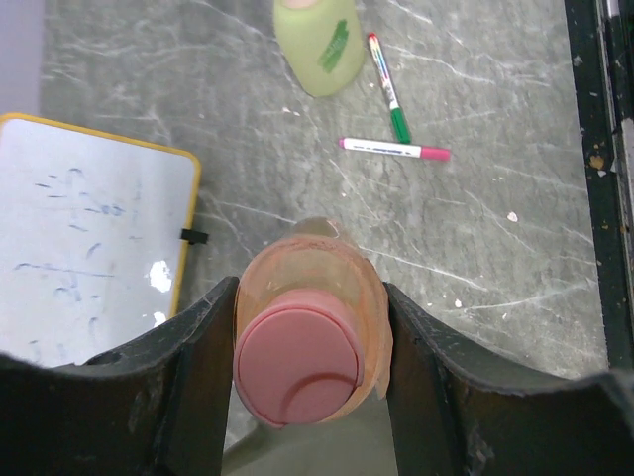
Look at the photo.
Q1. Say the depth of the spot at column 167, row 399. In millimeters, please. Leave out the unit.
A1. 78

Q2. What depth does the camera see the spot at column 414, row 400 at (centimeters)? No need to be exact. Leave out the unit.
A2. 10

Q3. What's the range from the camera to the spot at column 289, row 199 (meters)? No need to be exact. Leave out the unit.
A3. 0.46

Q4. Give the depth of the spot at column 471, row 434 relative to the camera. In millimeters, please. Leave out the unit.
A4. 66

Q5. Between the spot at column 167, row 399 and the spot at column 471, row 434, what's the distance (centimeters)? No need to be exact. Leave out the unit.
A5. 6

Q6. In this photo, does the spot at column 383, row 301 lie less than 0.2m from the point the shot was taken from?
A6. Yes.

